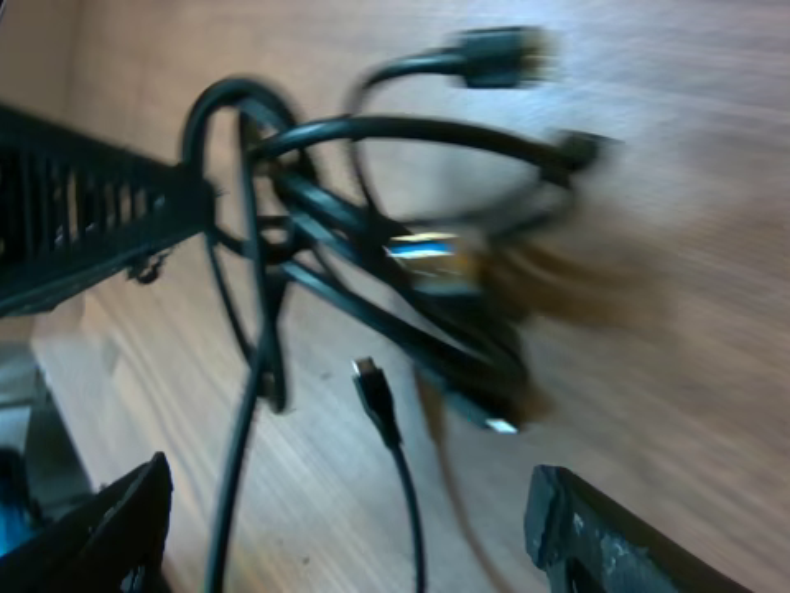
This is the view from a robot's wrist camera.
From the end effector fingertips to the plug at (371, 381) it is 0.17 meters.
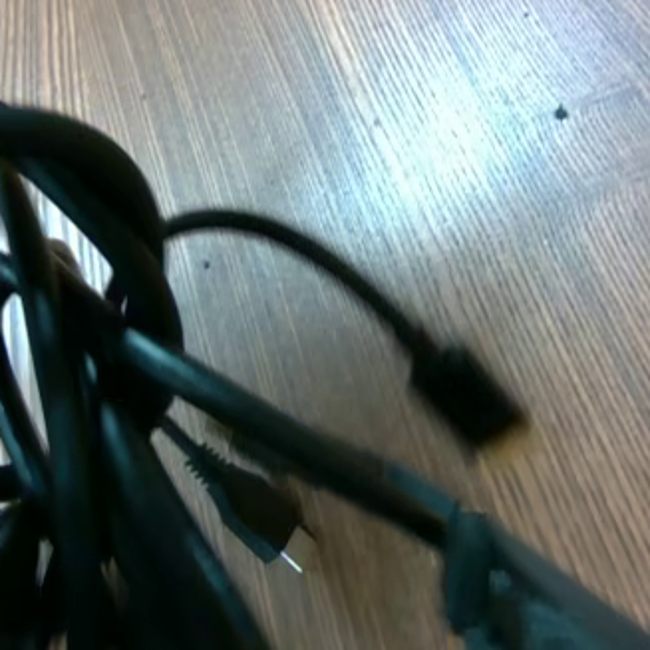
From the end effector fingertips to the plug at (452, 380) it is 0.14 meters.
